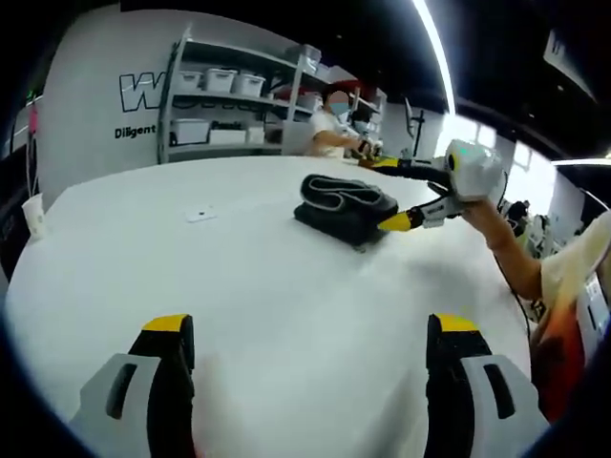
| folded towel position in the image | <345, 206> |
| can see the white table | 1 |
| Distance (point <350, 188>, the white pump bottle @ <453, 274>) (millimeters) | No white pump bottle visible |
